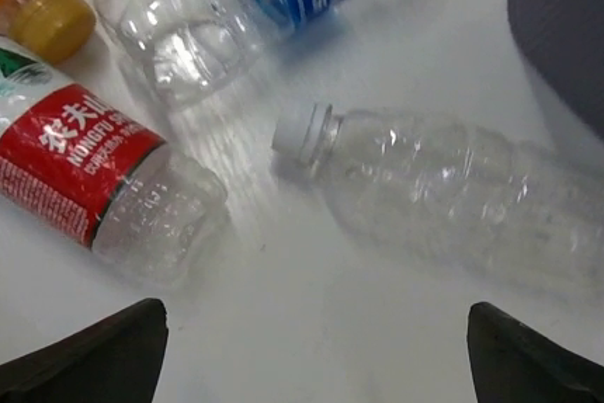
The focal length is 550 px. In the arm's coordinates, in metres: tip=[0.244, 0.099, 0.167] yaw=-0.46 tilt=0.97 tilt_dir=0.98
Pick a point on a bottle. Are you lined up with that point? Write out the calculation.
Bottle: at (28, 131)
Going straight down, the gripper lands at: (273, 303)
Offset right in the picture ≈ -0.108 m
Offset up in the picture ≈ 0.072 m
Picture right, in the arm's axes = (cos(yaw), sin(yaw)) = (cos(-0.46), sin(-0.46)) = (0.896, -0.444)
Picture up, in the arm's axes = (-sin(yaw), cos(yaw)) = (0.444, 0.896)
Move = offset right * picture right + offset up * picture up = -0.108 * (0.896, -0.444) + 0.072 * (0.444, 0.896) = (-0.065, 0.112) m
Target = tip + move = (0.244, 0.099) + (-0.065, 0.112) = (0.179, 0.211) m
Distance to move = sqrt((-0.065)^2 + 0.112^2) = 0.129 m
Lined up (within 0.02 m)? 0.129 >= 0.02, so no
